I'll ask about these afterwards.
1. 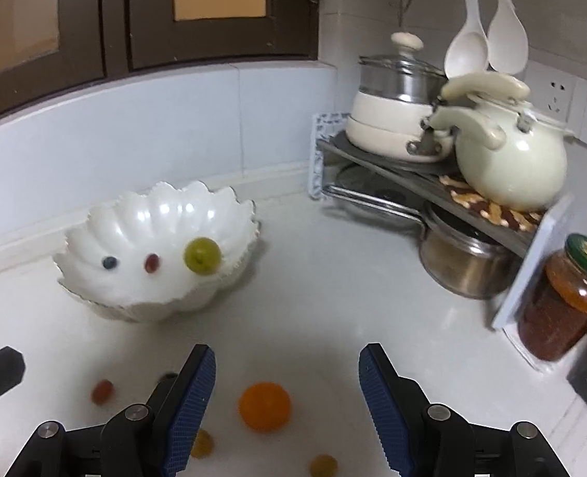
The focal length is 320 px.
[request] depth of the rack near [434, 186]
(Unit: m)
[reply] 0.380 m
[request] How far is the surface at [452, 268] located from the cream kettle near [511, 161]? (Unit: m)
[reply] 0.163 m
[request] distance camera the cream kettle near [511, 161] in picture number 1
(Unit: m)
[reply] 0.290 m
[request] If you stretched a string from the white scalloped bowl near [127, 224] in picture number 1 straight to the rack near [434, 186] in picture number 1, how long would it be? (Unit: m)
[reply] 0.457 m
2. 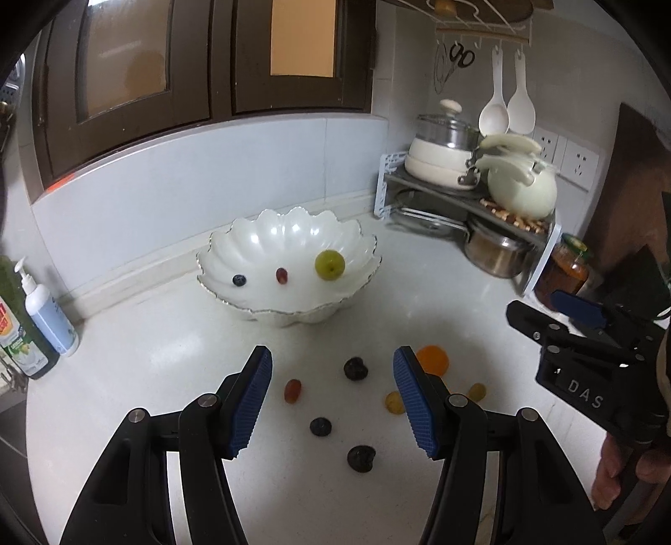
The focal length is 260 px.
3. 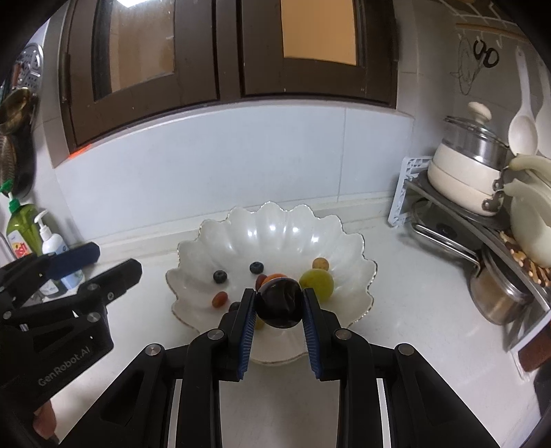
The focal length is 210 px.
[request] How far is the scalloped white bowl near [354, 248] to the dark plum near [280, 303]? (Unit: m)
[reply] 0.227 m
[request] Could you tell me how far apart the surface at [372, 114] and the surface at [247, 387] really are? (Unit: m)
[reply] 0.481 m
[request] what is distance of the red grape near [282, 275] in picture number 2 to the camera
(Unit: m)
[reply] 0.406 m
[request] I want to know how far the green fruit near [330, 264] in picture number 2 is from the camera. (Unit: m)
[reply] 0.398 m
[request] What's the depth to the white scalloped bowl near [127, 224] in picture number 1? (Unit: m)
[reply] 0.466 m
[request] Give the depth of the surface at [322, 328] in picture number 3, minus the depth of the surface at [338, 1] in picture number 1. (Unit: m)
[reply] -0.387 m
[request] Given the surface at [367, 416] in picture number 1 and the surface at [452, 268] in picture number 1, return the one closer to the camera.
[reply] The surface at [367, 416] in picture number 1
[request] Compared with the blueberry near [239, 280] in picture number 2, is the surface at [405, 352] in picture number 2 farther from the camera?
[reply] No
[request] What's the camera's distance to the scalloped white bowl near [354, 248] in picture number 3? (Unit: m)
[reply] 0.305 m
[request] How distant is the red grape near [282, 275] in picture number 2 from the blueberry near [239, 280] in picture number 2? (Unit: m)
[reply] 0.070 m
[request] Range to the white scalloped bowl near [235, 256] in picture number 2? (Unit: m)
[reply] 0.436 m
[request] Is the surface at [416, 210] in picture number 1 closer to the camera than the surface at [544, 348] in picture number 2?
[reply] No
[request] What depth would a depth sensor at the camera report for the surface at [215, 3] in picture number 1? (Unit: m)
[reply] 0.449 m
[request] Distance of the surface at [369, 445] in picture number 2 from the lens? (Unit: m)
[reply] 0.230 m
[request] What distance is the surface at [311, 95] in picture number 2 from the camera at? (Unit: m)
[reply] 0.454 m
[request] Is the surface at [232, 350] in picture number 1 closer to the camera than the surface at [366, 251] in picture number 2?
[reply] Yes
